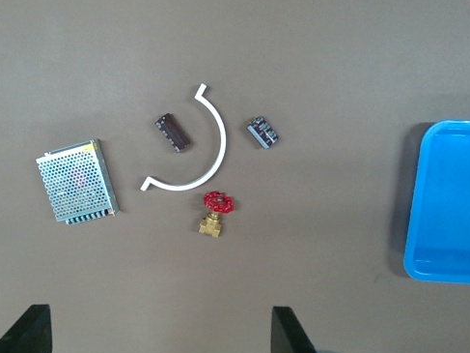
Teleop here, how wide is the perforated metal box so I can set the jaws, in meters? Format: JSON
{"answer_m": 0.105}

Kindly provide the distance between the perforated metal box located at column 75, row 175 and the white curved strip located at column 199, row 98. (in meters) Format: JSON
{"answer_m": 0.236}

